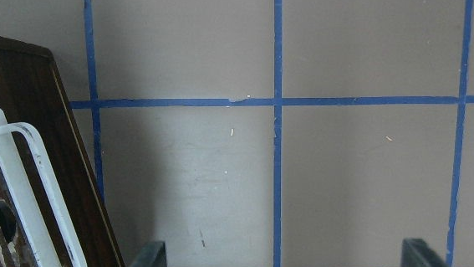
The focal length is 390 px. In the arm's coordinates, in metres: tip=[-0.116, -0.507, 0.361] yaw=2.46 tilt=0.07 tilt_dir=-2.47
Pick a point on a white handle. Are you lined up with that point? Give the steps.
White handle: at (0, 130)
Going straight down, the gripper lands at: (266, 147)
Offset right in the image ≈ -0.235 m
Offset up in the image ≈ 0.039 m
Image right, in the arm's axes = (cos(yaw), sin(yaw)) = (cos(2.46), sin(2.46)) = (-0.777, 0.630)
Image up, in the arm's axes = (-sin(yaw), cos(yaw)) = (-0.630, -0.777)
Move = offset right · image right + offset up · image up = -0.235 · (-0.777, 0.630) + 0.039 · (-0.630, -0.777) = (0.158, -0.178) m
Target = tip + move = (-0.116, -0.507) + (0.158, -0.178) = (0.042, -0.685) m
Distance to move = √(0.158² + (-0.178)²) = 0.238 m
Lined up (within 0.02 m)? 0.238 ≥ 0.02, so no
